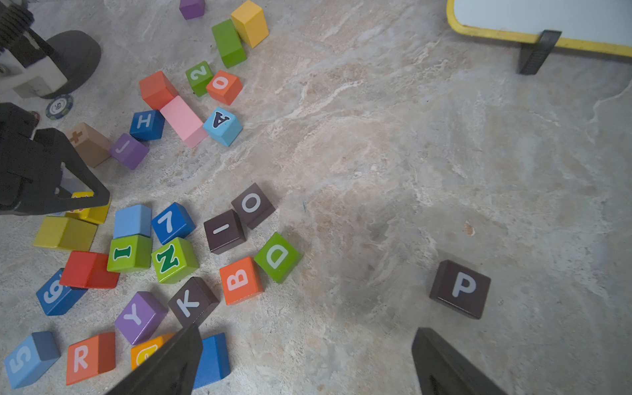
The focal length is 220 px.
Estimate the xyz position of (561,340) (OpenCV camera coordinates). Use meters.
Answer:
(0.174, 0.094, 0.161)

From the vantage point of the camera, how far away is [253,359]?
177 millimetres

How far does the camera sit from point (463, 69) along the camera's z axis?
25.3 centimetres

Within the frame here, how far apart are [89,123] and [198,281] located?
288 mm

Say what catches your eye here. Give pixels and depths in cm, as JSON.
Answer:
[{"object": "long pink block", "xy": [183, 121], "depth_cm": 25.8}]

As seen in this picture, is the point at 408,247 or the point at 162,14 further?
the point at 162,14

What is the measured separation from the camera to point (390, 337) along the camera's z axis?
17.2 cm

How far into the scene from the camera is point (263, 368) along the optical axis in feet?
0.570

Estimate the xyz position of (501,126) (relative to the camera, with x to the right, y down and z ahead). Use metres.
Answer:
(0.176, -0.062, 0.225)

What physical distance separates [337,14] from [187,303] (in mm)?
362

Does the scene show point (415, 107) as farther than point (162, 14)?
No

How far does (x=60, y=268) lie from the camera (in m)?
0.226

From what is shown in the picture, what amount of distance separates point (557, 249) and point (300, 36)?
338 mm

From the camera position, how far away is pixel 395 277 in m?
0.187

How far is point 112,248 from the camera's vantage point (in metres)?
0.205

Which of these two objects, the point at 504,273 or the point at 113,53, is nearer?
the point at 504,273

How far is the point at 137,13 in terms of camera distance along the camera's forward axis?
379 millimetres

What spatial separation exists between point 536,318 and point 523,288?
2.0 centimetres
